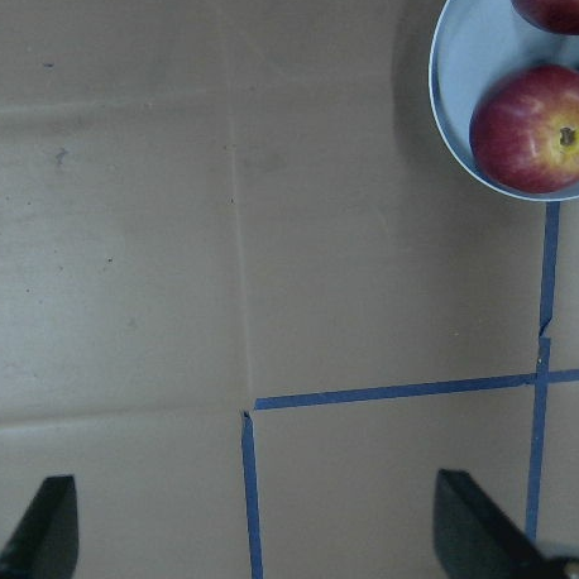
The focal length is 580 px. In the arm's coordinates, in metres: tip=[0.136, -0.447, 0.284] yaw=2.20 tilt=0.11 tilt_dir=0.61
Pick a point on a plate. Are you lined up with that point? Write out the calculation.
Plate: pixel (486, 42)
Going straight down, the gripper lands at: (226, 276)
Offset right in the image ~ 0.178 m
Offset up in the image ~ 0.161 m
Image right, in the arm's axes = (cos(yaw), sin(yaw)) = (cos(2.20), sin(2.20)) = (-0.589, 0.808)
Image up, in the arm's axes = (-sin(yaw), cos(yaw)) = (-0.808, -0.589)
Move = offset right * image right + offset up * image up = 0.178 * (-0.589, 0.808) + 0.161 * (-0.808, -0.589) = (-0.235, 0.049) m
Goal = tip + move = (0.136, -0.447) + (-0.235, 0.049) = (-0.099, -0.398) m
Distance to move = sqrt((-0.235)**2 + 0.049**2) = 0.240 m
Lined up (within 0.02 m)? 0.240 >= 0.02, so no
